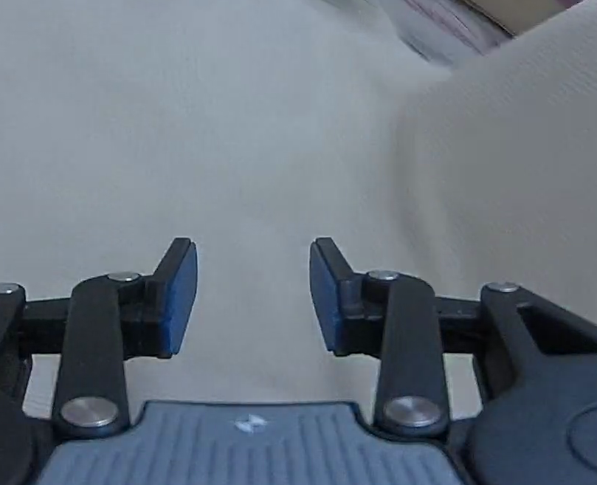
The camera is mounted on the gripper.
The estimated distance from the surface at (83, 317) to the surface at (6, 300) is 1.6 centimetres.
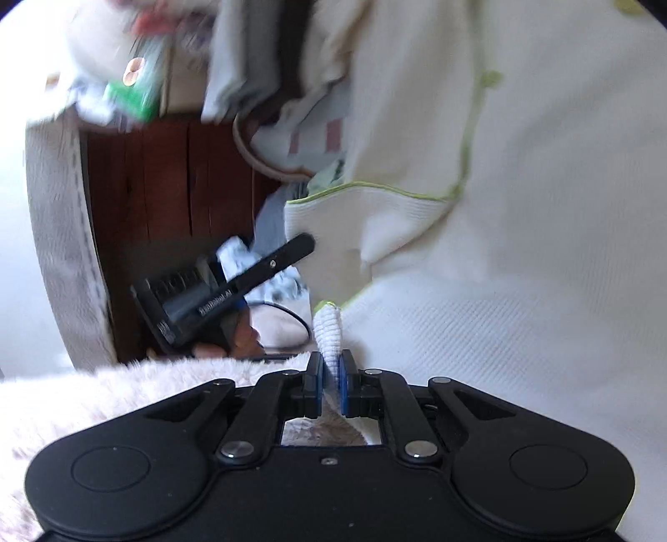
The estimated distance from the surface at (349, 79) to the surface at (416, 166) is 23.6 centimetres.
